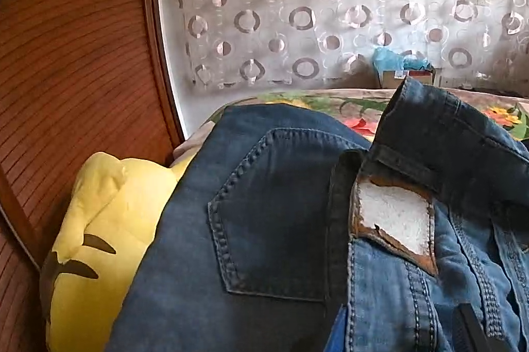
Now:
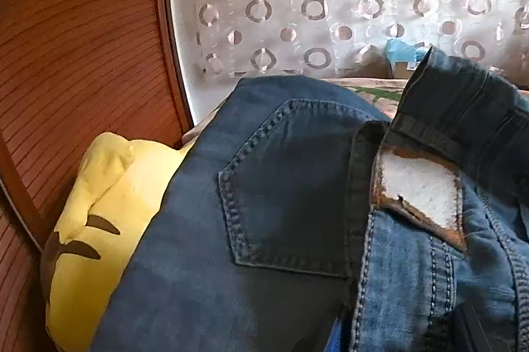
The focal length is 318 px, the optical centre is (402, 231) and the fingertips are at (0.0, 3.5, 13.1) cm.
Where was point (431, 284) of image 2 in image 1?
[413, 302]
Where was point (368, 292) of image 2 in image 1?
[357, 310]
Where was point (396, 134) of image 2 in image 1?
[373, 163]
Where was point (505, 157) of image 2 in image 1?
[479, 182]
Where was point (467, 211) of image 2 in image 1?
[439, 237]
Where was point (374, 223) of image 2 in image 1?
[354, 250]
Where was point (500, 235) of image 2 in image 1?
[470, 259]
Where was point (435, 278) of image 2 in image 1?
[415, 296]
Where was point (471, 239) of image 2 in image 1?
[442, 263]
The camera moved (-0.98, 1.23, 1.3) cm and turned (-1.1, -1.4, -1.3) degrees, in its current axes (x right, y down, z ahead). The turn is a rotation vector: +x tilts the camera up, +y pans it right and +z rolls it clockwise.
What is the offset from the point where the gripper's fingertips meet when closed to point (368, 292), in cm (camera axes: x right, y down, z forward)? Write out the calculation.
Same point in image 1: (357, 310)
Lens distortion: too large to triangulate
Depth ≈ 11.5 cm
Right of the camera = (x - centre x) × depth / focal length = (368 - 402) × 11.5 / 318 = -1.2 cm
Down from the camera = (y - centre y) × depth / focal length = (292 - 231) × 11.5 / 318 = 2.2 cm
From the fingertips = (right, down, depth) - fingertips = (-1.2, 2.2, 11.5) - (0.0, 3.5, 13.1) = (-1.2, -1.3, -1.6) cm
Between the fingers? maybe
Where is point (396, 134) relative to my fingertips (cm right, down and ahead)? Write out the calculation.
Same point in image 1: (373, 163)
Lens distortion: too large to triangulate
Depth ≈ 19.3 cm
Right of the camera ≈ -0.4 cm
Down from the camera ≈ -6.1 cm
From the fingertips = (right, down, depth) - fingertips = (-0.4, -6.1, 19.3) - (0.0, 3.5, 13.1) = (-0.4, -9.6, 6.2) cm
Between the fingers? no
